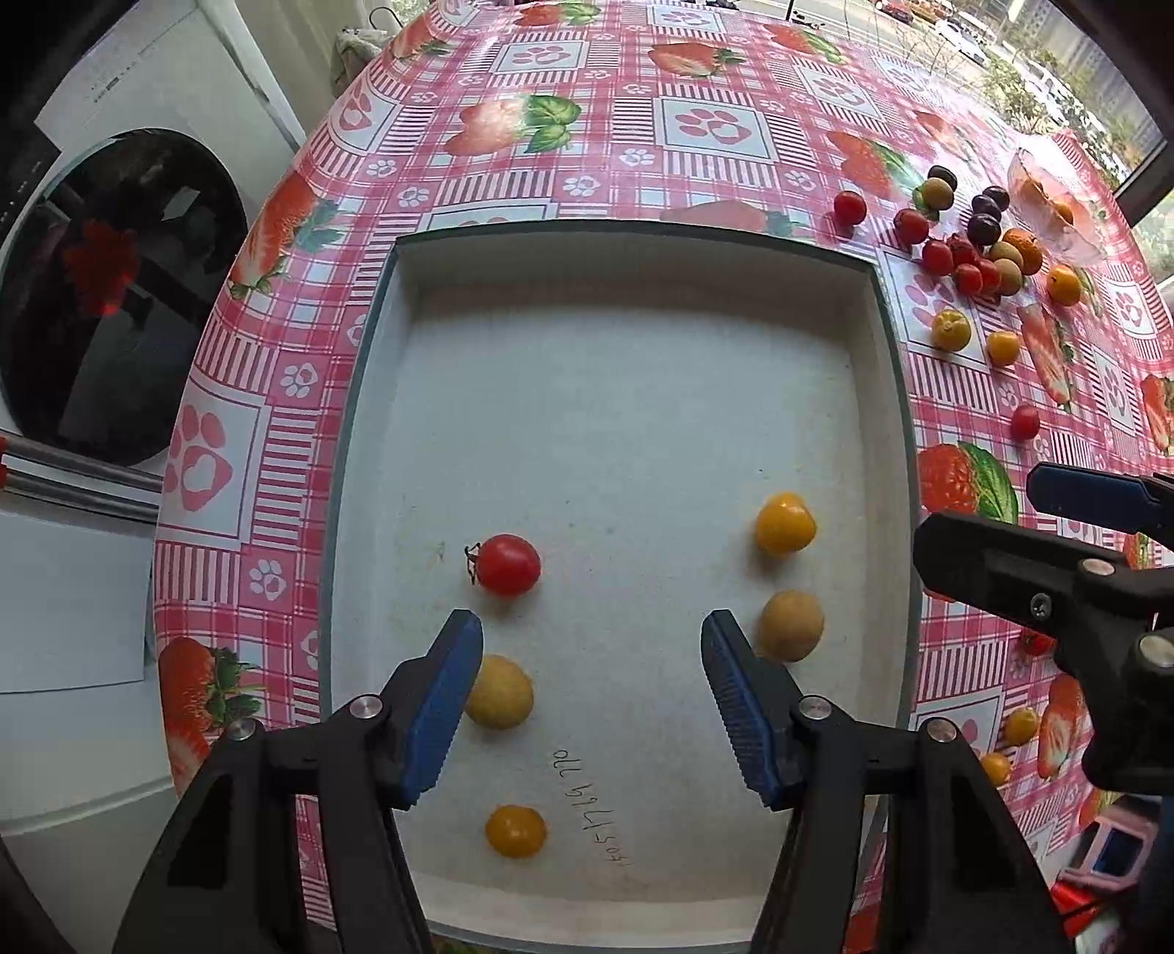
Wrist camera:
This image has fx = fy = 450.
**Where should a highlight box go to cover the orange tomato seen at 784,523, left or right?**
right

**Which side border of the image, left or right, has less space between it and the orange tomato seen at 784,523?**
right

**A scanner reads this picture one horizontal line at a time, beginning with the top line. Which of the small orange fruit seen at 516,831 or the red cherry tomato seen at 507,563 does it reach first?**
the red cherry tomato

